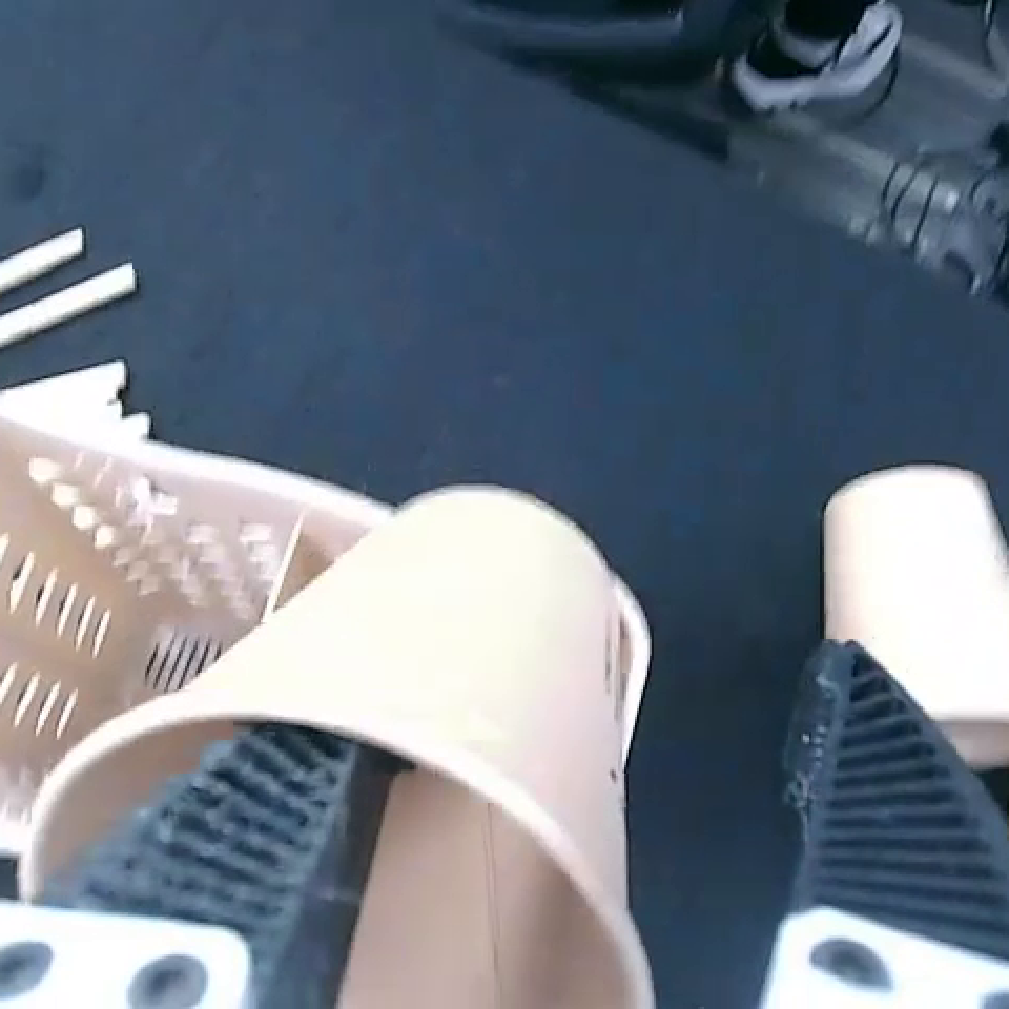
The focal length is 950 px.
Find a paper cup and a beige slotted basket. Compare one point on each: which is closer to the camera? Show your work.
Paper cup: pixel (925, 593), depth ≈ 29.7 cm
Beige slotted basket: pixel (36, 579), depth ≈ 24.5 cm
Depths: 24.5 < 29.7
Closer to the camera: beige slotted basket
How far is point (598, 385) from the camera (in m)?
0.38
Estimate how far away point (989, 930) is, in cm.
8.1
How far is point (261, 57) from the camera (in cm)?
41.2
